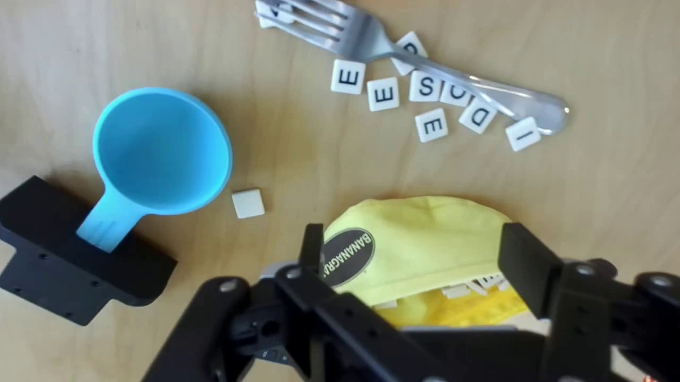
Quick check: width of the blank tile at (248, 203)?
=> 20 millimeters.
How much distance separates the camera from the blue scoop at (162, 151)?
=> 237 millimeters.
Please tell me the depth of the black block at (74, 265) as seen from the camera.
=> 219 millimeters.
how far away is the fork at (366, 34) from the blue scoop at (162, 151)
=> 140 millimeters.
